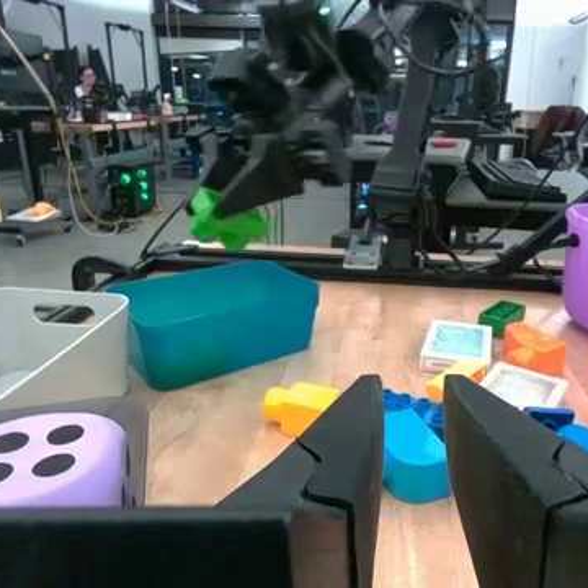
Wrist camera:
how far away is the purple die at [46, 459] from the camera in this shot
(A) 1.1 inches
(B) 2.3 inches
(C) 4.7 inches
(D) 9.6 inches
(D) 9.6 inches
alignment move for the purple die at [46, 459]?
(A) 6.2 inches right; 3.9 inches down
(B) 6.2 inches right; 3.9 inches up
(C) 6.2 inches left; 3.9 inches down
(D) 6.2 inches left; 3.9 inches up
(C) 6.2 inches left; 3.9 inches down
